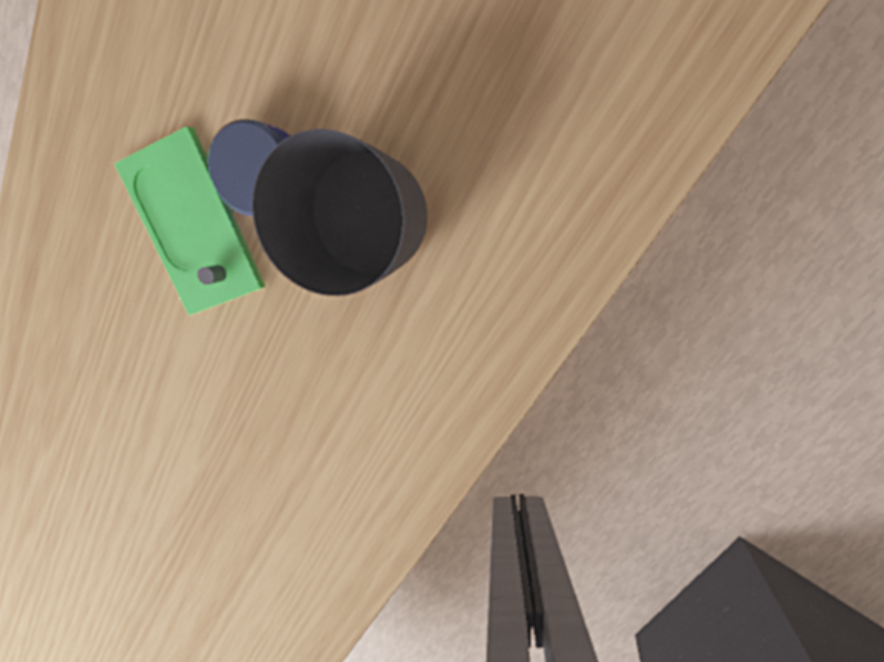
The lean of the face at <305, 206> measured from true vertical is 5 deg.
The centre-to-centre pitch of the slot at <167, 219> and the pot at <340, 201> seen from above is 21.8 cm.
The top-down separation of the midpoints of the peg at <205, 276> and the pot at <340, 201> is 17.8 cm.
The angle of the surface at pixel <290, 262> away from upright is 3 deg.
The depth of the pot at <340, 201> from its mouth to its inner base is 8.5 cm.
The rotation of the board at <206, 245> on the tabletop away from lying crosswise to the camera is 69 deg.
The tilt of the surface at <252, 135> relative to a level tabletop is 0 deg.
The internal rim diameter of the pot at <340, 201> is 12.5 cm.
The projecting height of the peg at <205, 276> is 1.9 cm.
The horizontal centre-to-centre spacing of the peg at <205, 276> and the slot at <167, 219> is 7.4 cm.
